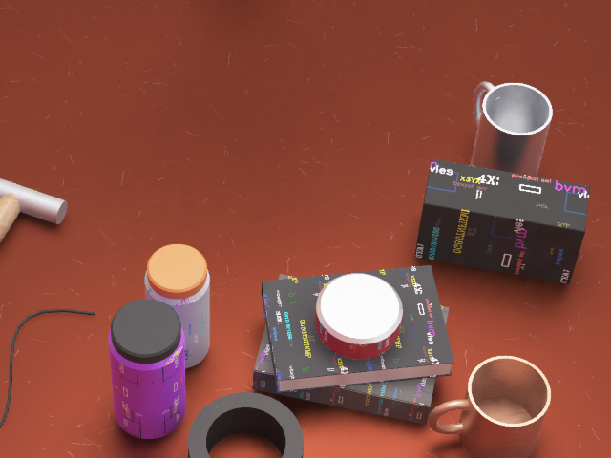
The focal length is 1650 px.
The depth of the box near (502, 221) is 1.70 meters.
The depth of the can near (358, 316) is 1.61 meters.
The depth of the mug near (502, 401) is 1.66 meters.
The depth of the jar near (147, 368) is 1.51 meters.
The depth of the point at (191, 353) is 1.65 meters.
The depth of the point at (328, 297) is 1.62 meters.
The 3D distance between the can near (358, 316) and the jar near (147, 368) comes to 0.22 meters.
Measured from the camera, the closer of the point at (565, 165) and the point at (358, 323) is the point at (358, 323).
